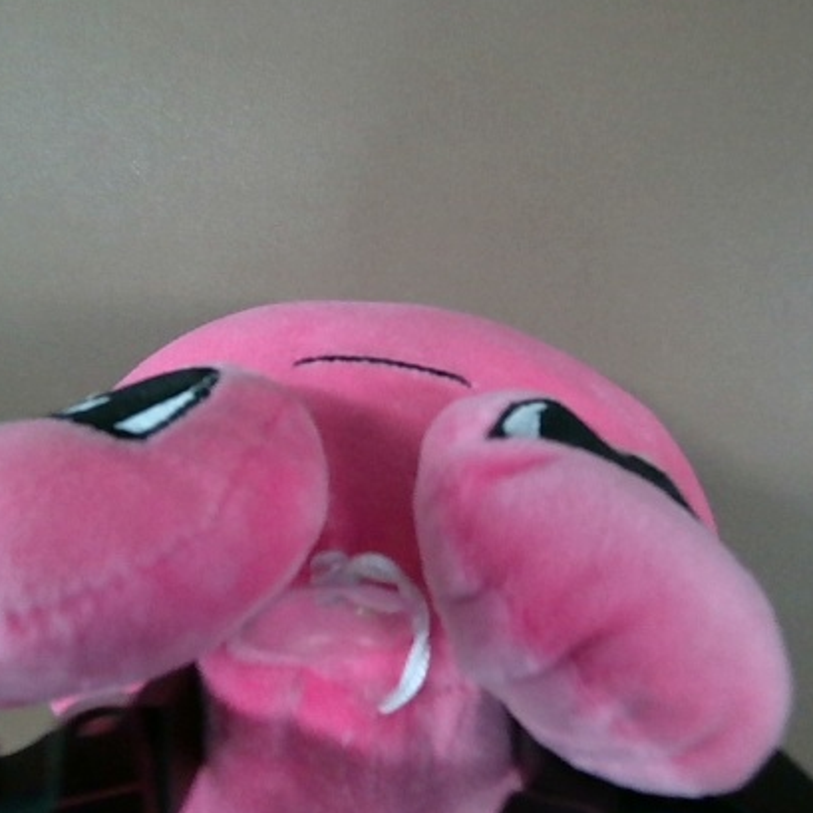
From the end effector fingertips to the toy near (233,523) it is 6.2 cm.
